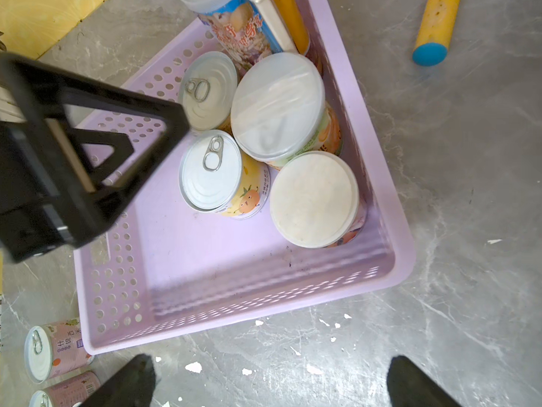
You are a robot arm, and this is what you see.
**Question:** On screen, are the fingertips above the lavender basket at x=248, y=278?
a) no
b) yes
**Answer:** a

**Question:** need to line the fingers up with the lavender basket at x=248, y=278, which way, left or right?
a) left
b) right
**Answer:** a

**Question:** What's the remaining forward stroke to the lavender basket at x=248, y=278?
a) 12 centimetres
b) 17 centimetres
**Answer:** b

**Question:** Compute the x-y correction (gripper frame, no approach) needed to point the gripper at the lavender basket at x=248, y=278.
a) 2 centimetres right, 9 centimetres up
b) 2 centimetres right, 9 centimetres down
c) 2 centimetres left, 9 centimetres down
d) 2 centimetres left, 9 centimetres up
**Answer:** c

